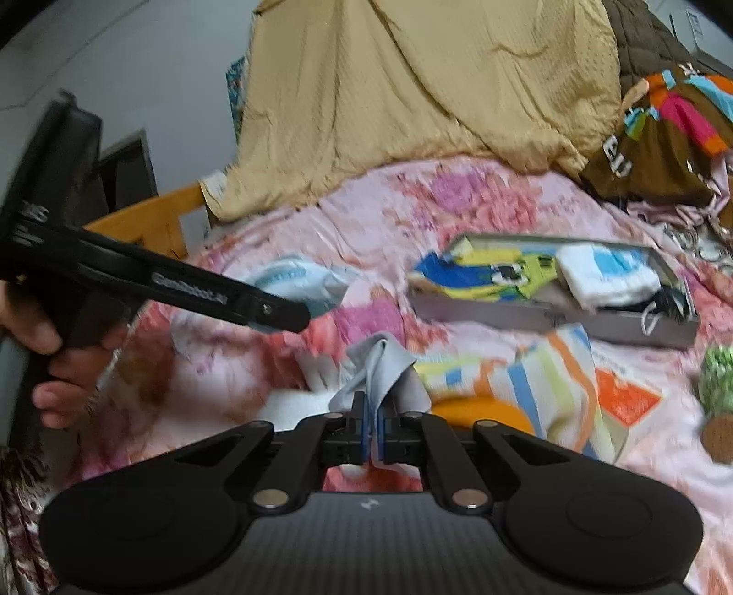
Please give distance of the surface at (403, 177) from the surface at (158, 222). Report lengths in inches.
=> Approximately 20.5 inches.
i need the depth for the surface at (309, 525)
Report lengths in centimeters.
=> Around 4.9 centimeters.
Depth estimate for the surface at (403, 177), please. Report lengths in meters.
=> Roughly 0.716 meters from the viewpoint.
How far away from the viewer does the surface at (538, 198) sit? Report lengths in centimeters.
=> The depth is 63.2 centimeters.
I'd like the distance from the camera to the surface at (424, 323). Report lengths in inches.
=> It's 15.2 inches away.
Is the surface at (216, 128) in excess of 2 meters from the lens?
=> No
